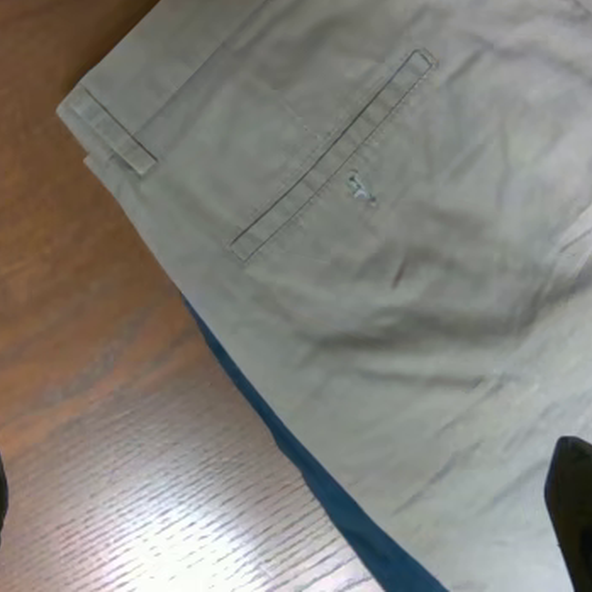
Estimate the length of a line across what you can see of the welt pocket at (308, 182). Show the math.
True size ≈ 13.7 cm
Edge pixels: (238, 257), (430, 55)
Size in pixels = √((430 − 238)² + (257 − 55)²) = 279 px
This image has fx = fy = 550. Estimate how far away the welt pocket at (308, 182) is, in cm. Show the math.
Depth = focal length × true size / size in pixels = 550 × 13.7 / 279 = 27.0 cm
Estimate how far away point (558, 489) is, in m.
0.09
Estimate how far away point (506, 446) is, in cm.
29.7
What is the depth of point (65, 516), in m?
0.29
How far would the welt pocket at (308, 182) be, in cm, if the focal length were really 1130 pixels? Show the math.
Depth = focal length × true size / size in pixels = 1130 × 13.7 / 279 = 55.5 cm
